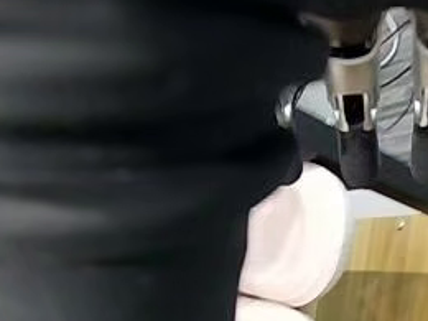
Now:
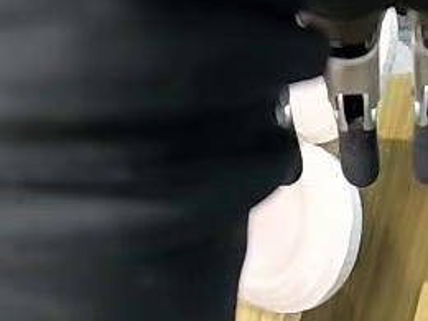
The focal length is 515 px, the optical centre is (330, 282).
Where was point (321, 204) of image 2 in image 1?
out of view
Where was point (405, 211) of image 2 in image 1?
out of view
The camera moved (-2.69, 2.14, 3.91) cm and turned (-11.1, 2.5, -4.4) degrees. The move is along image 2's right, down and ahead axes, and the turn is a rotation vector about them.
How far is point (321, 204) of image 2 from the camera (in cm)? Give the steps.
Same point in image 1: out of view, so can't triangulate
Depth by eye ≈ 27.4 cm
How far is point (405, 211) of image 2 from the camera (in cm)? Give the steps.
Same point in image 1: out of view, so can't triangulate
Depth by eye ≈ 45.2 cm
